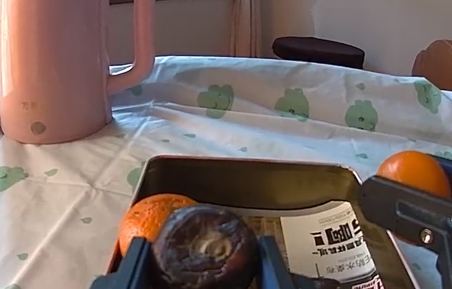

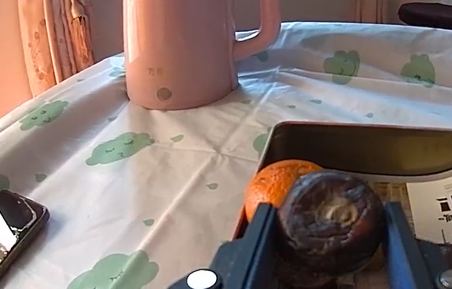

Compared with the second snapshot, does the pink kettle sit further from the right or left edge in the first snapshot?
Right
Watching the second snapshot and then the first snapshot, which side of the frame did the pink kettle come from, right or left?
Right
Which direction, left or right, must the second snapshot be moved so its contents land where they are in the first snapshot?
Left
